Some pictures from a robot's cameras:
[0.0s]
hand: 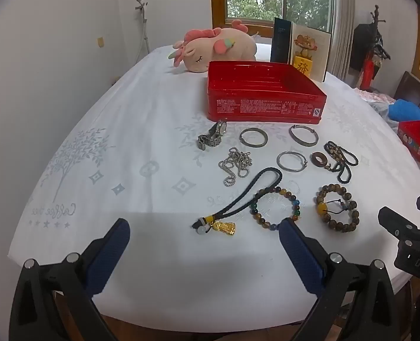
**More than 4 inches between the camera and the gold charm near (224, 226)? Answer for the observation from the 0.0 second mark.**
Yes

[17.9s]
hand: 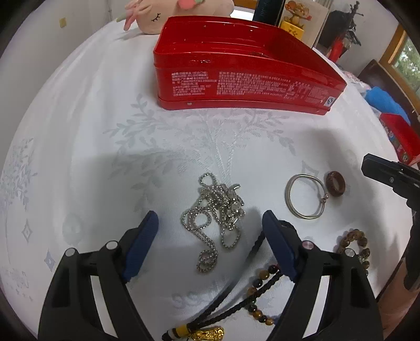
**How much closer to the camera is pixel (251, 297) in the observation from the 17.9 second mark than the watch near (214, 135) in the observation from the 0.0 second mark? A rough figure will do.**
9 inches

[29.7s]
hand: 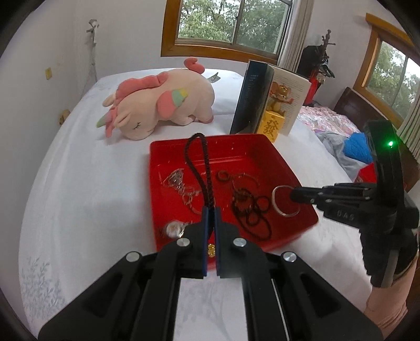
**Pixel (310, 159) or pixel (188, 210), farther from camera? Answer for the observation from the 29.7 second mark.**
Pixel (310, 159)

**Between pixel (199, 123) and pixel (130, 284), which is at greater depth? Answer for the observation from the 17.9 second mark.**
Pixel (199, 123)

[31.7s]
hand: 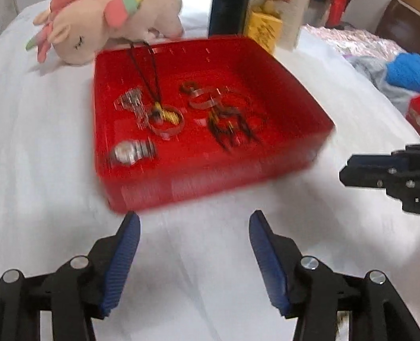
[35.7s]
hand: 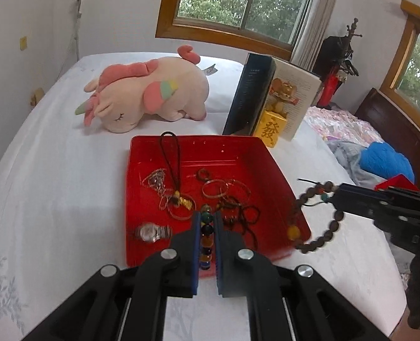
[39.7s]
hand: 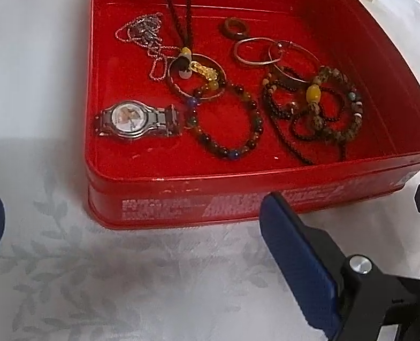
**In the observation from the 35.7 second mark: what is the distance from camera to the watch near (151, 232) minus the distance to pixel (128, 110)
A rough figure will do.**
-4 inches

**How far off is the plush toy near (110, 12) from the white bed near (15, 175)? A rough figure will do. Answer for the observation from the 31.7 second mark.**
11 inches

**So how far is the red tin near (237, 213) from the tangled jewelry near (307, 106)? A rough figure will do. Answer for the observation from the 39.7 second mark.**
5 inches

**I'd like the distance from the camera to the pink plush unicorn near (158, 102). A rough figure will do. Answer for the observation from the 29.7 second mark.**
13 inches

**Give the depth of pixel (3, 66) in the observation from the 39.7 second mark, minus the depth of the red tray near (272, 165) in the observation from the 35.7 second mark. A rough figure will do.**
-5 inches

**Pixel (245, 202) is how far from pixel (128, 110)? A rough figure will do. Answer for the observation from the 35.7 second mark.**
11 inches

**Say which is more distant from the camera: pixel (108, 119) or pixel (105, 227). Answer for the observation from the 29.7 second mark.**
Pixel (108, 119)

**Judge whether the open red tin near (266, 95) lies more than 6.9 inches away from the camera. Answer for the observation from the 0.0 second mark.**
Yes

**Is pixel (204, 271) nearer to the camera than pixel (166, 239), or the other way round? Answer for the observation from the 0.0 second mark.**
Pixel (204, 271)

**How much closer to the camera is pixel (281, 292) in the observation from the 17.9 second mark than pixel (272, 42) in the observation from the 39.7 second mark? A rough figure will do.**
8 inches

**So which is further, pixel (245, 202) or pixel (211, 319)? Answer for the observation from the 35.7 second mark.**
Pixel (245, 202)

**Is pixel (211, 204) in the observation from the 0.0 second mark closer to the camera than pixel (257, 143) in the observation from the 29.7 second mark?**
Yes

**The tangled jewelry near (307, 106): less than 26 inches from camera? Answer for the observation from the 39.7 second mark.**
Yes

